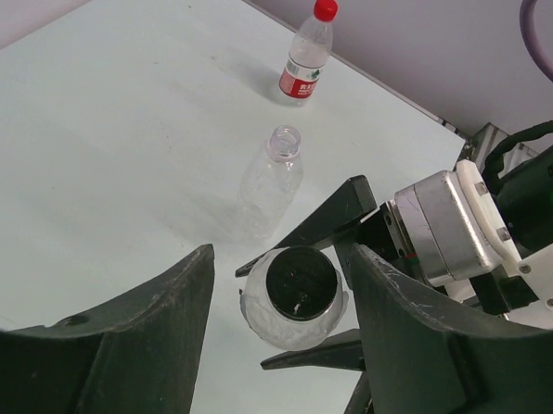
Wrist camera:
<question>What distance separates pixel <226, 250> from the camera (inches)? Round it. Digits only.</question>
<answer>19</answer>
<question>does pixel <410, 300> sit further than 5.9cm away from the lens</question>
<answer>yes</answer>
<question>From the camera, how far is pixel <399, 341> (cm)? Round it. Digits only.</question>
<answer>8</answer>
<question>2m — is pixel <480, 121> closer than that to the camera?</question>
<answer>yes</answer>
